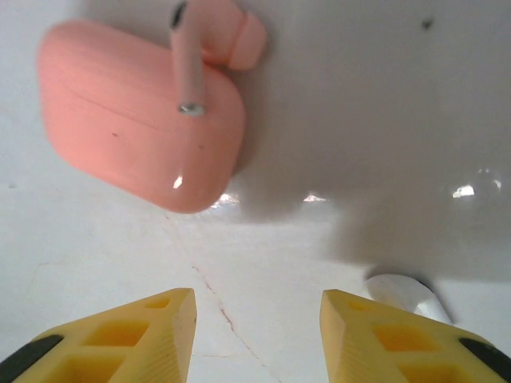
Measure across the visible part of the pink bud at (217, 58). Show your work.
Real size ≈ 2.1 cm
Edges: (173, 58), (259, 58)
Size in the image = 259 - 173 = 86 px
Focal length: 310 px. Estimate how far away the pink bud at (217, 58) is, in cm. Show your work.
Distance = focal length * real size / size in the image = 310 * 2.1 / 86 = 7.6 cm
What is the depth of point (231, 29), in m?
0.07
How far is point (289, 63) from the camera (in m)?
0.08
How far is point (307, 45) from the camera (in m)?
0.08
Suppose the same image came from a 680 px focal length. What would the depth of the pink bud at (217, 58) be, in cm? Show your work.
Distance = focal length * real size / size in the image = 680 * 2.1 / 86 = 16.6 cm
